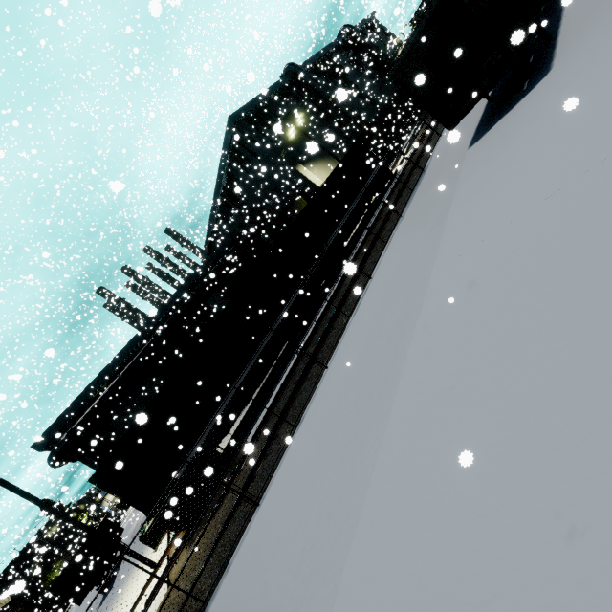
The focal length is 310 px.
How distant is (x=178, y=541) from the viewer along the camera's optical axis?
785 cm

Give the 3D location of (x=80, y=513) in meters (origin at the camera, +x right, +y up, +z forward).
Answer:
(-52.16, -48.17, 70.88)

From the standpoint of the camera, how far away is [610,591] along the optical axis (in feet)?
6.01

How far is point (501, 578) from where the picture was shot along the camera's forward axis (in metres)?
2.33

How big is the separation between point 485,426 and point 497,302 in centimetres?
190

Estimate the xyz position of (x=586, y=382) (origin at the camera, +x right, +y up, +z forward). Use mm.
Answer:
(2454, -665, 2676)

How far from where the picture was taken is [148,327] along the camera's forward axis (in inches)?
1141

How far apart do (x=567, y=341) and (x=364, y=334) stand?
584 cm

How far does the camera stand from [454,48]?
29.1ft

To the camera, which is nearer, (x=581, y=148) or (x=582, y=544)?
(x=582, y=544)

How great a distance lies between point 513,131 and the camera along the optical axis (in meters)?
7.98

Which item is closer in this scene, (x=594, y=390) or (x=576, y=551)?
(x=576, y=551)

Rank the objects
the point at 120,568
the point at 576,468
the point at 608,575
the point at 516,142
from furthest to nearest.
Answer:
the point at 120,568 > the point at 516,142 > the point at 576,468 > the point at 608,575

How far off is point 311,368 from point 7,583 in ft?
248

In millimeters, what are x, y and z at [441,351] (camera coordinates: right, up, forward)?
(2111, -709, 4773)

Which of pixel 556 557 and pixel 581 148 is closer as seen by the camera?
pixel 556 557

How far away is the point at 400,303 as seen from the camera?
27.5ft

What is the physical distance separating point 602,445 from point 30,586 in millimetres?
81825

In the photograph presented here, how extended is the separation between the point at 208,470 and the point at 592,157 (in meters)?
7.86

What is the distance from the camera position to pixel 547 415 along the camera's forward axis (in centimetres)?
279

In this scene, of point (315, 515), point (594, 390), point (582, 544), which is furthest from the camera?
point (315, 515)

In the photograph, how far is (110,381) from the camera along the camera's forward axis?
27094 mm

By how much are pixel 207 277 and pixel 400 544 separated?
104ft
